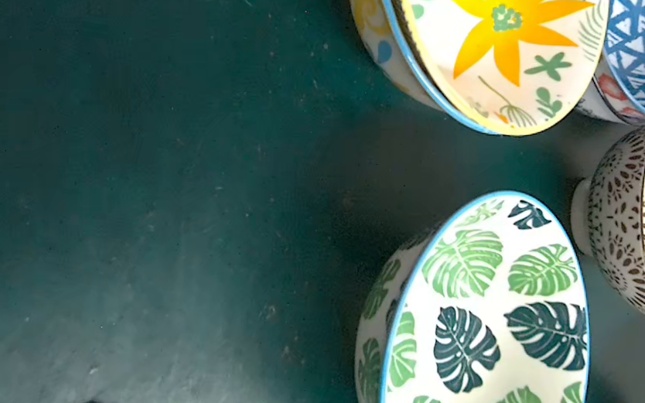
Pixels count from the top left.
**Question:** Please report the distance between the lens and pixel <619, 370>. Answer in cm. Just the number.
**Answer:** 34.5

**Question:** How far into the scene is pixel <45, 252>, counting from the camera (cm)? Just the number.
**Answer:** 15.9

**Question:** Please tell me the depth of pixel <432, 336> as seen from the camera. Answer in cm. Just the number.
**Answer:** 23.6

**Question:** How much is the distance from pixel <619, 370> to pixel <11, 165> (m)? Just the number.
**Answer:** 0.365

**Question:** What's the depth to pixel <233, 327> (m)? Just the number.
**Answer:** 0.191

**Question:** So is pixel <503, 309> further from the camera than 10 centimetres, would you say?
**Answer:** Yes

